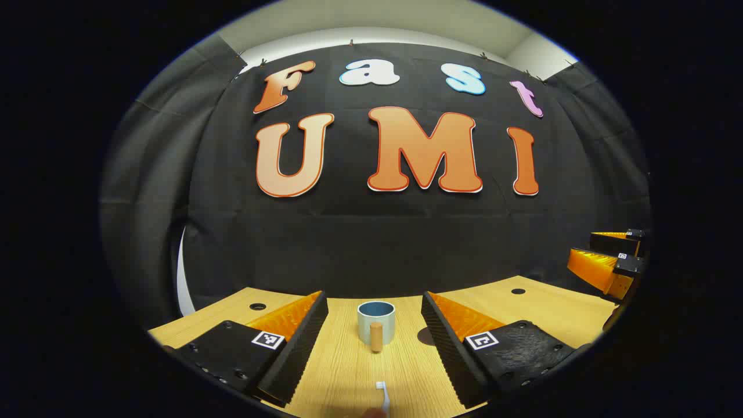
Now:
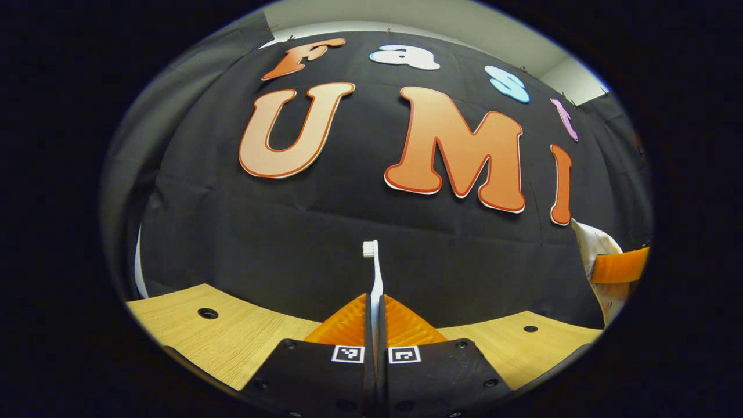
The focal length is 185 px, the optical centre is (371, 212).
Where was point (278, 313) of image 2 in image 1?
hidden
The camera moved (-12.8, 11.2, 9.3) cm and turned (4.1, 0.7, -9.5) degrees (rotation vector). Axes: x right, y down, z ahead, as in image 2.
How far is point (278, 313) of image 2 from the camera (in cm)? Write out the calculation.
In image 1: hidden, so can't triangulate
Depth by eye ≈ 37.2 cm
